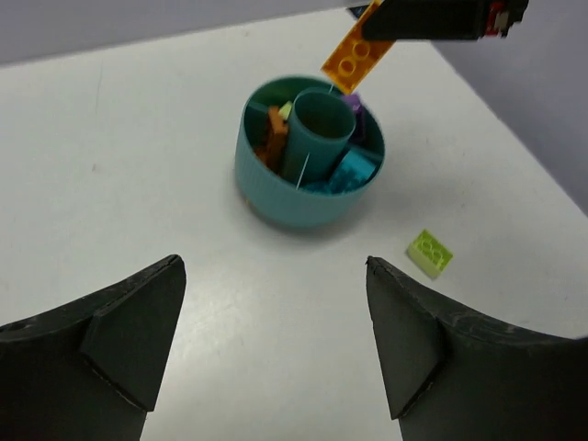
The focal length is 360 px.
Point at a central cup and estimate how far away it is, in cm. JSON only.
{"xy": [322, 121], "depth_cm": 37.2}
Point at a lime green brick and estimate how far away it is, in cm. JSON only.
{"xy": [427, 252], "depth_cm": 41.8}
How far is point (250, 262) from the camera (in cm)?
38.3
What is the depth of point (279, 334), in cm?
35.8
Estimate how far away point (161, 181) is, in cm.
39.8
